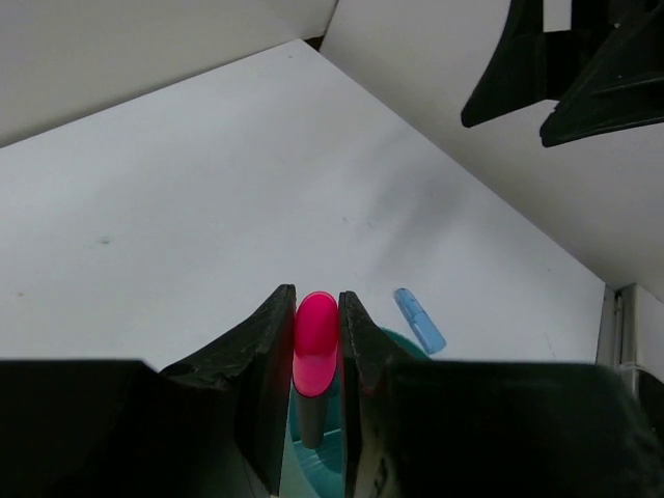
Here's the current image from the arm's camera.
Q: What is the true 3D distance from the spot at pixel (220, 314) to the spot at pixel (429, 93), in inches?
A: 22.1 in
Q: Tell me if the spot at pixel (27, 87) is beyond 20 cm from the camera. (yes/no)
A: yes
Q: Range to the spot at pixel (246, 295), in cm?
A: 42.1 cm
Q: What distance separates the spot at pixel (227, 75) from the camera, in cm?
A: 60.6 cm
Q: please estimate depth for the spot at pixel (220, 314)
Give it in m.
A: 0.398 m
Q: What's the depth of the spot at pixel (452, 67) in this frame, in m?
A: 0.687 m
